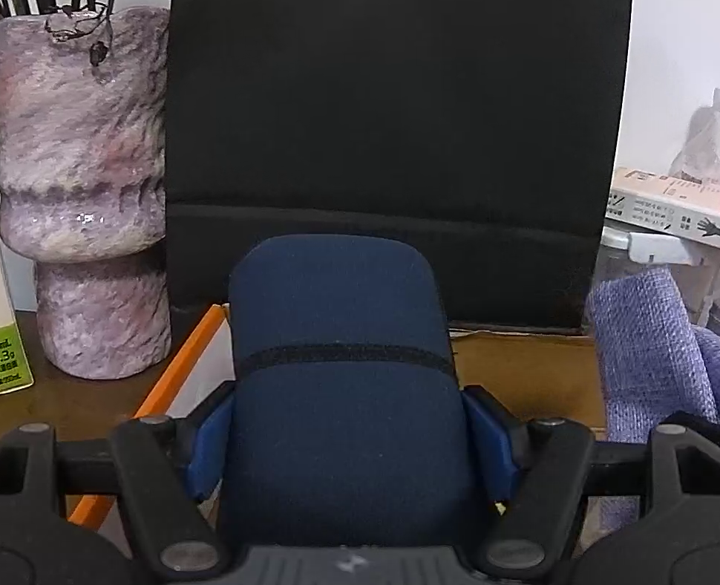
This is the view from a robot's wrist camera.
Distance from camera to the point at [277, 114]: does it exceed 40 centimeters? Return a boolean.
False

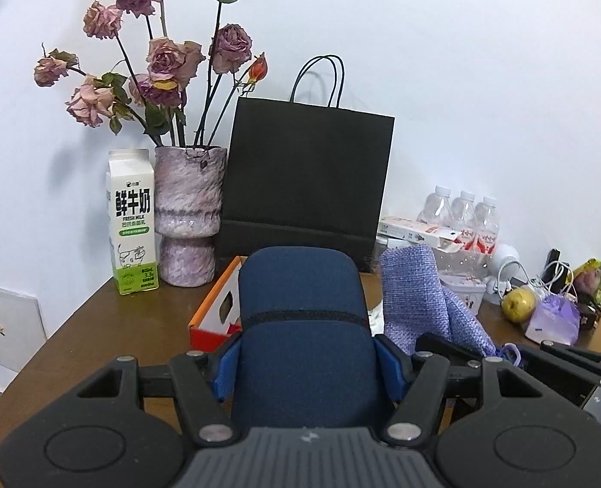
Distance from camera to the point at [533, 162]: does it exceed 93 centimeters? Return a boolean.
False

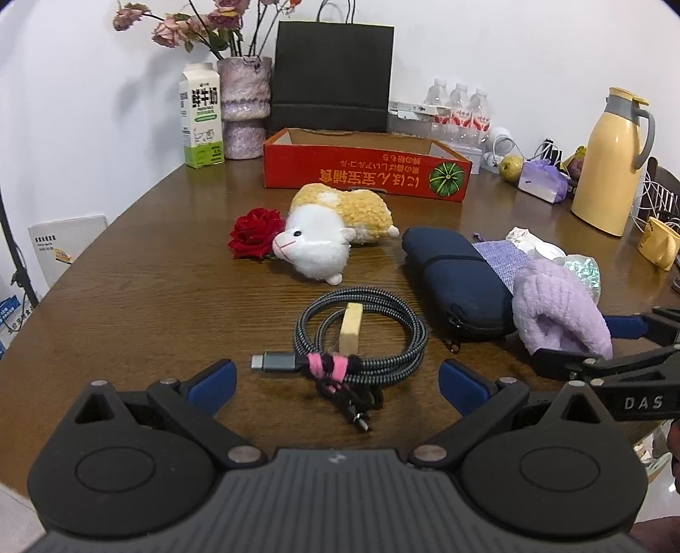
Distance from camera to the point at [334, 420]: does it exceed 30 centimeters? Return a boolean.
False

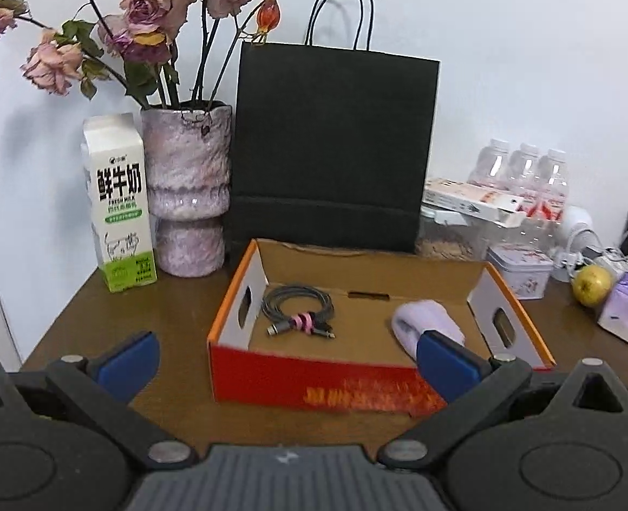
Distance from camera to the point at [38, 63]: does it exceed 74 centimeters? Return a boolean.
False

